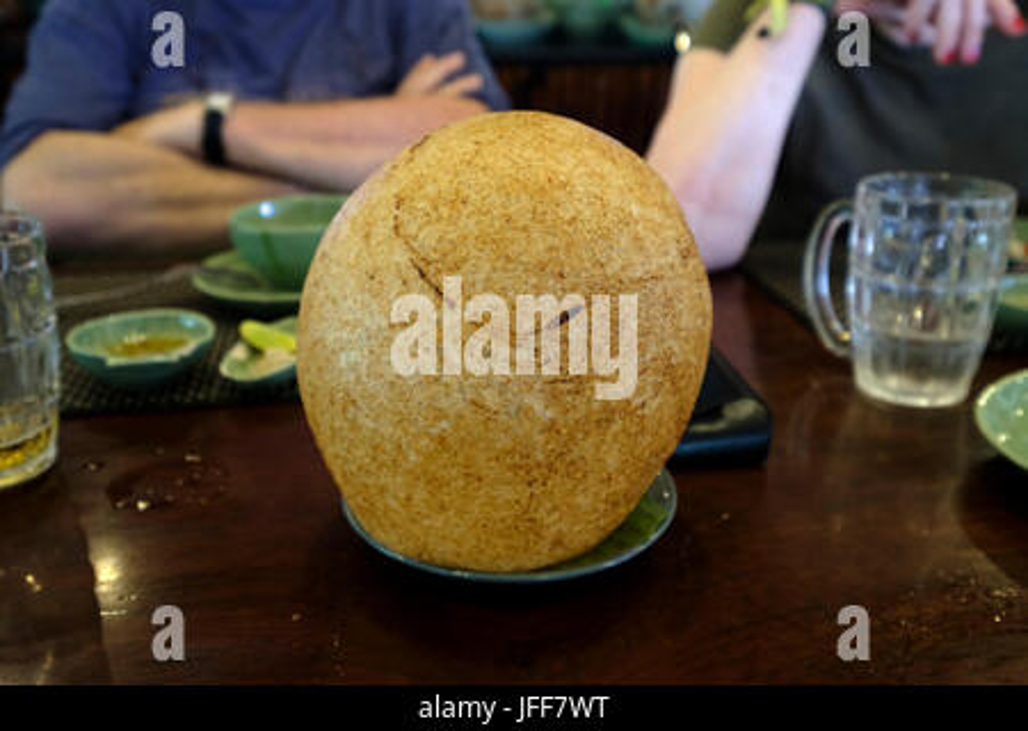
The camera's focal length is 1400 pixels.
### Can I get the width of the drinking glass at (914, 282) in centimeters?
About 10.4 centimetres

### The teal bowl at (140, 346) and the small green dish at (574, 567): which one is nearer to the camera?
The small green dish

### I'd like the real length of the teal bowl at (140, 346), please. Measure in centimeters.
About 7.8 centimetres

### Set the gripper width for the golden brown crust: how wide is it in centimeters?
About 17.4 centimetres

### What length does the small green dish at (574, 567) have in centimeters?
About 12.4 centimetres

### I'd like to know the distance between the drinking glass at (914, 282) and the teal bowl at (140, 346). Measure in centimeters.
About 42.6 centimetres

